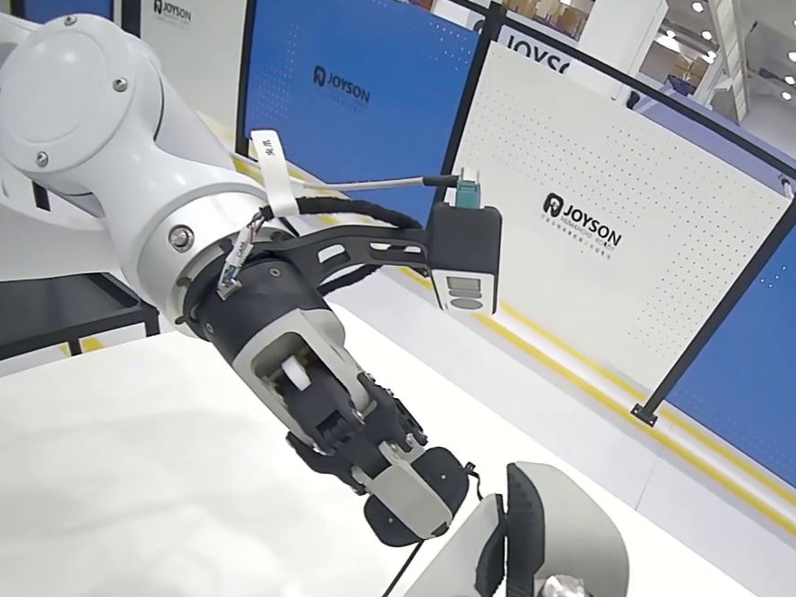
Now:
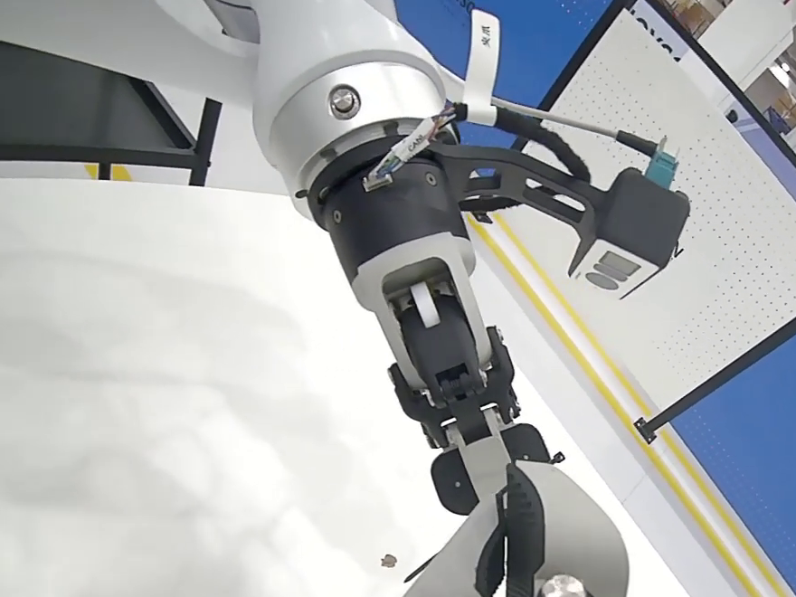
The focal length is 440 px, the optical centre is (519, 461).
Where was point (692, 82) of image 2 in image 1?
[581, 86]
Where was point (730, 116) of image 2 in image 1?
[630, 100]
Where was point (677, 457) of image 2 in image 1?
[684, 430]
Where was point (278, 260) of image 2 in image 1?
[229, 375]
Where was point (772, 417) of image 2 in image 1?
[766, 361]
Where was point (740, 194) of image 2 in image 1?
[659, 167]
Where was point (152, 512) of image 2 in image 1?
out of view
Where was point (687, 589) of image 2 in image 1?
[740, 555]
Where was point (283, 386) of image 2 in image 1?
[257, 484]
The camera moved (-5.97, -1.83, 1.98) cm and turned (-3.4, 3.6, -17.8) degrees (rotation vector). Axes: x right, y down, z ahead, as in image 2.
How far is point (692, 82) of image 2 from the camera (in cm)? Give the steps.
In image 1: (581, 86)
Lens distortion: too large to triangulate
Depth by eye ≈ 150.0 cm
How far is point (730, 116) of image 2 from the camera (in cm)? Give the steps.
In image 1: (630, 100)
Lens distortion: too large to triangulate
Depth by eye ≈ 149.3 cm
